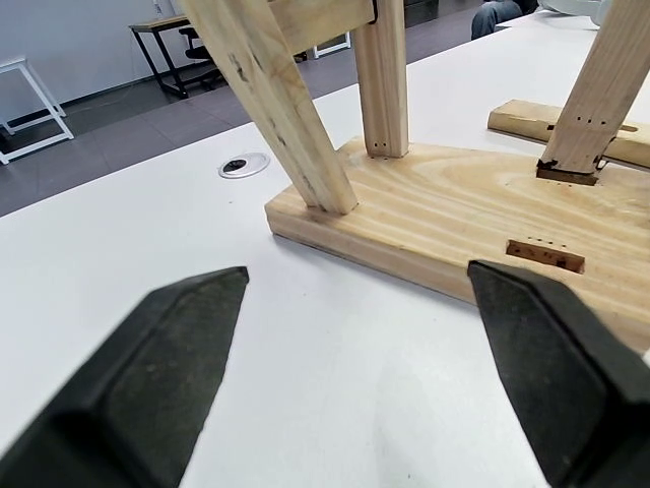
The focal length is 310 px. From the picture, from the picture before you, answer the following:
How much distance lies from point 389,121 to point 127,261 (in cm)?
24.7

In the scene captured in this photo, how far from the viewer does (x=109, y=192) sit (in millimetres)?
348

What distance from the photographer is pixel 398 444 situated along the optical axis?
0.448 ft

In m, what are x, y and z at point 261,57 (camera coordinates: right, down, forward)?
(-0.035, -0.095, 0.144)

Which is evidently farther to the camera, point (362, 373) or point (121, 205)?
point (121, 205)

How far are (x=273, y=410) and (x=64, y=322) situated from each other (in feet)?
0.596

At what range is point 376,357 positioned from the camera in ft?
0.551

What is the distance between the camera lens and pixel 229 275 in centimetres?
8.7

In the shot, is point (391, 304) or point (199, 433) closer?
point (199, 433)

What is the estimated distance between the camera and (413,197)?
21.9 centimetres

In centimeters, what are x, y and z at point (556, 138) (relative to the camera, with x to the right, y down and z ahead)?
(15.5, -8.6, 21.6)

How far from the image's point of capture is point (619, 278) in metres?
0.151

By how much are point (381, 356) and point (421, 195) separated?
11.7 cm

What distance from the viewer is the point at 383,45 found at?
212 millimetres

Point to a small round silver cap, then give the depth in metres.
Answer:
[245, 164], 0.358 metres

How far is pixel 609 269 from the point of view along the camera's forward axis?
0.508ft

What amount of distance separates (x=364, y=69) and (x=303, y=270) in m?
0.157

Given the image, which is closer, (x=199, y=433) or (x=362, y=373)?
(x=199, y=433)
